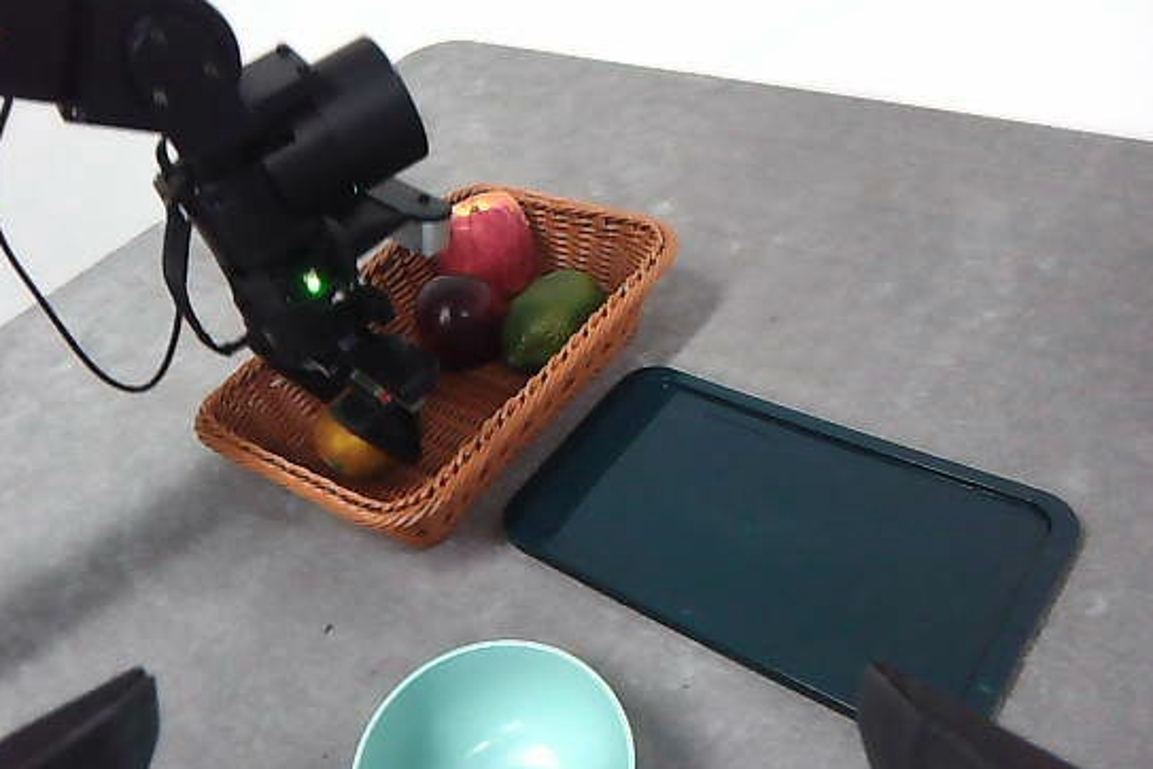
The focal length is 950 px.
<question>What depth would a depth sensor at the camera report for the tray at pixel (788, 534), in mm? Just the number.</question>
<answer>507</answer>
<question>How long is the tray at pixel (788, 534), measured along its longest visible side, in mm? Just the number.</question>
<answer>270</answer>
<question>Estimate the real-world distance between the desk at pixel (831, 215) and the tray at pixel (788, 534). Answer in mm. Just the number.</question>
<answer>302</answer>
<question>Work out how far the desk at pixel (831, 215) is from the camera's viewpoint. Answer in mm. Just the number.</question>
<answer>697</answer>
